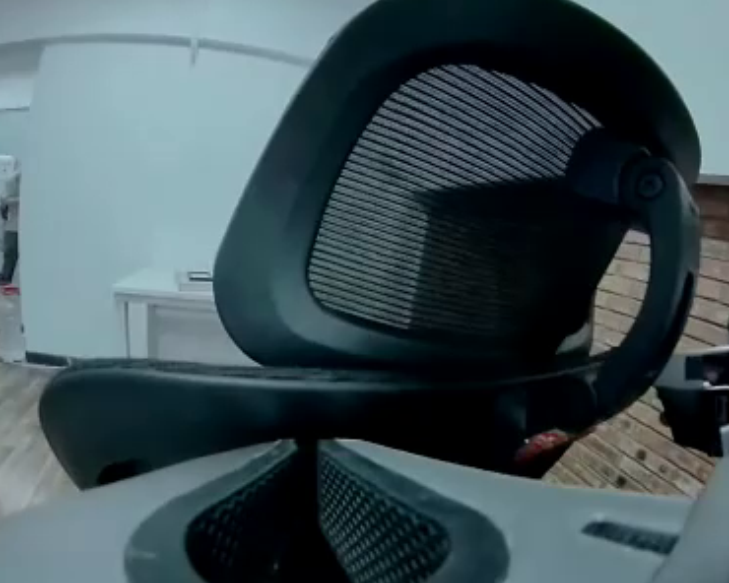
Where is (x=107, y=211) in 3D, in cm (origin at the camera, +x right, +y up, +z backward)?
(-154.1, 50.9, -136.7)

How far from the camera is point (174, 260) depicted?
1.61 metres

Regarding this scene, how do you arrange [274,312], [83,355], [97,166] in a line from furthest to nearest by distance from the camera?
1. [83,355]
2. [97,166]
3. [274,312]

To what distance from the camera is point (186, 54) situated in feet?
4.34

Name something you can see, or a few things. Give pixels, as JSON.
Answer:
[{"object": "mesh backrest", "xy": [463, 219]}]

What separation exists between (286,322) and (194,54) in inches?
84.10

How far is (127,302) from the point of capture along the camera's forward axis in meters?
1.04

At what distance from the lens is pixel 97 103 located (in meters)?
1.18

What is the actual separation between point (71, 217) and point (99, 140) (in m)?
0.52

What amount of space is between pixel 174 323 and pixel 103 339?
1.854 ft

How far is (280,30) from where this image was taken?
4.872ft

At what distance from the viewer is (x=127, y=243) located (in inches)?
57.47

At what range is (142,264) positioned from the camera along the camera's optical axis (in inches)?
60.24

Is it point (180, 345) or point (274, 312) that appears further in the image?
point (180, 345)

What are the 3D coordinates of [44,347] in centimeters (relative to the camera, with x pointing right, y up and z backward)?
(-219.7, -39.5, -132.7)

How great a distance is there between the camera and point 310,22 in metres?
1.54

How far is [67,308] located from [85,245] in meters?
0.47

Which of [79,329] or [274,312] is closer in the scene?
[274,312]
